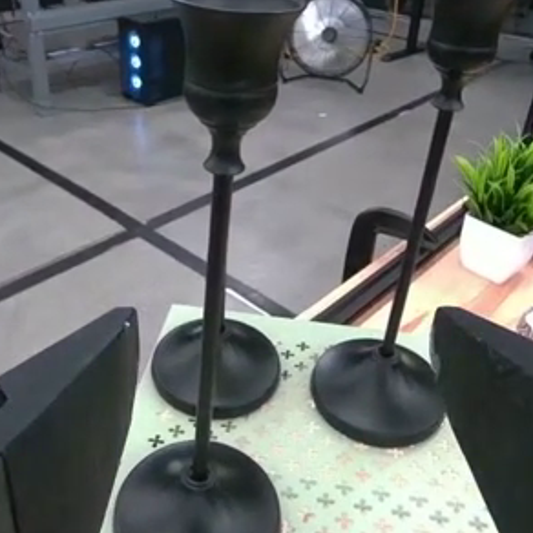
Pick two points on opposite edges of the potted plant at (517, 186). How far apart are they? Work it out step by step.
Actual size: about 14.9 cm
Endpoints: (516, 138), (521, 270)
Size in the image = sqrt((521 - 516)^2 + (270 - 138)^2) = 132 px
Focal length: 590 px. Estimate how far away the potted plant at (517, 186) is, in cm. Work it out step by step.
Distance = focal length * actual size / size in the image = 590 * 14.9 / 132 = 66.6 cm
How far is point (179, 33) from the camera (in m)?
3.369
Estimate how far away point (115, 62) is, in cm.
388.2
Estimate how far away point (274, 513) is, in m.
0.240
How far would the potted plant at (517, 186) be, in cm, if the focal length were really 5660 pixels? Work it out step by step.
Distance = focal length * actual size / size in the image = 5660 * 14.9 / 132 = 638.9 cm
